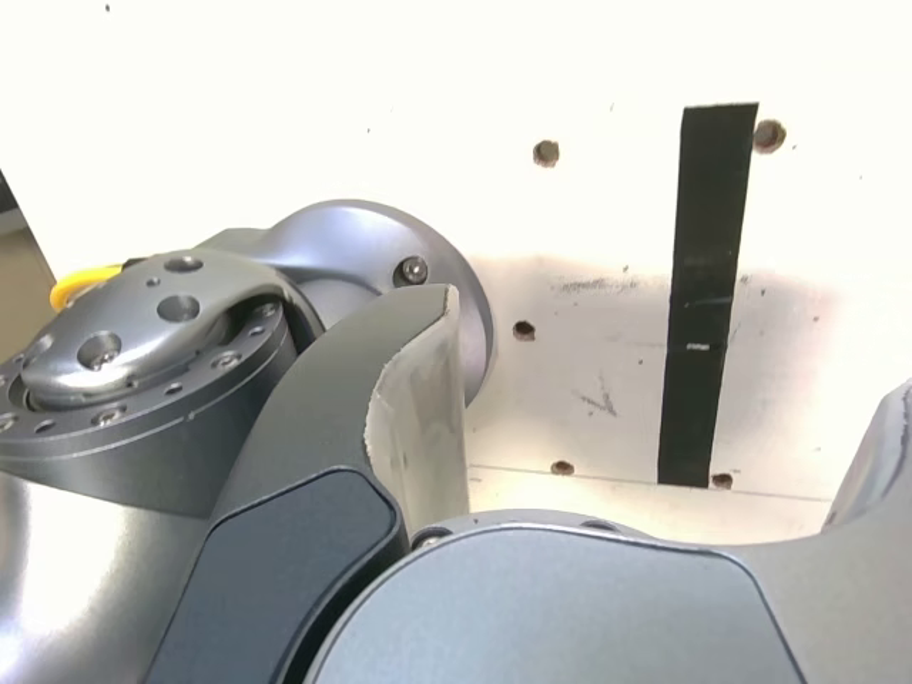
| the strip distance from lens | 190 mm |
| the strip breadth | 20 mm |
